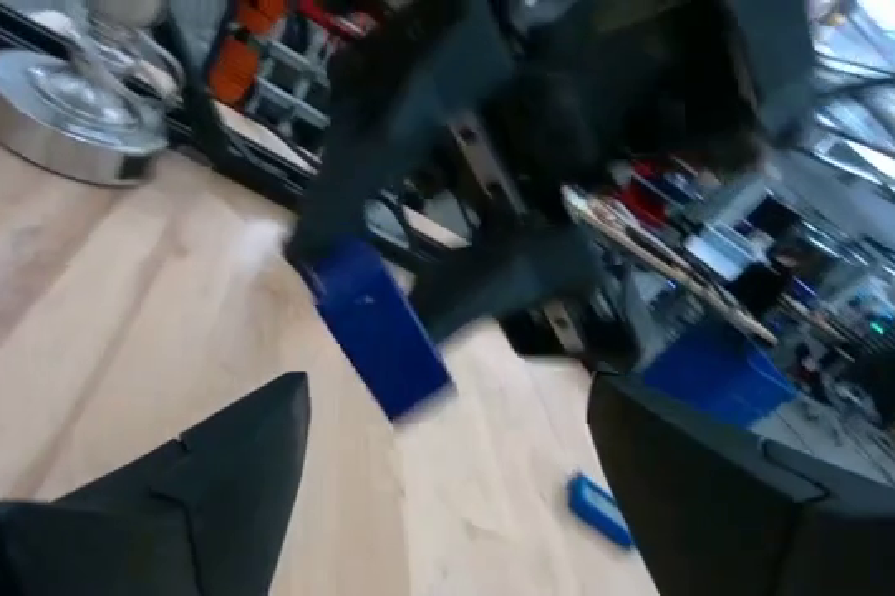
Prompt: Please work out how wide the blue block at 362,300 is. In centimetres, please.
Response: 1.7

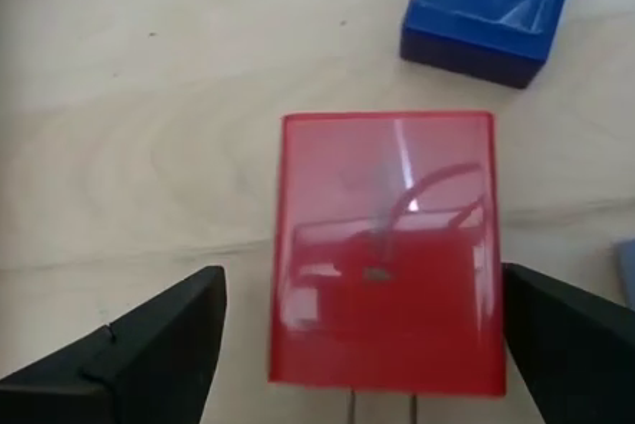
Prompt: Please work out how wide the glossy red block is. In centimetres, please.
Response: 5.0

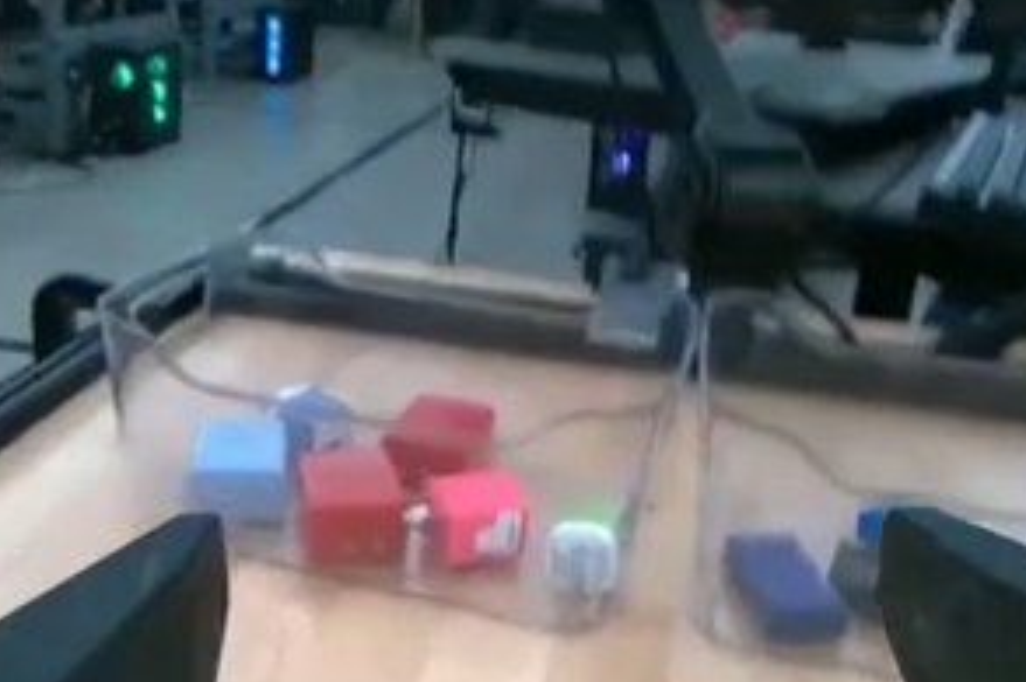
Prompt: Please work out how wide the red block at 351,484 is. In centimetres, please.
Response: 4.4

